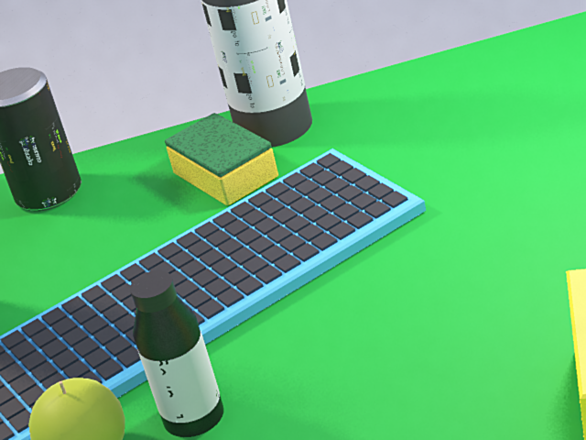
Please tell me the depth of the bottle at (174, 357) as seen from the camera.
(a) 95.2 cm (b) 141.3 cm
a
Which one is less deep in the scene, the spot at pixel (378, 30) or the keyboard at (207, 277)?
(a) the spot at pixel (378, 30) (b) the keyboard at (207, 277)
b
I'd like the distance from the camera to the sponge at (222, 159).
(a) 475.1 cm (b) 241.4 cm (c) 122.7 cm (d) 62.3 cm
c
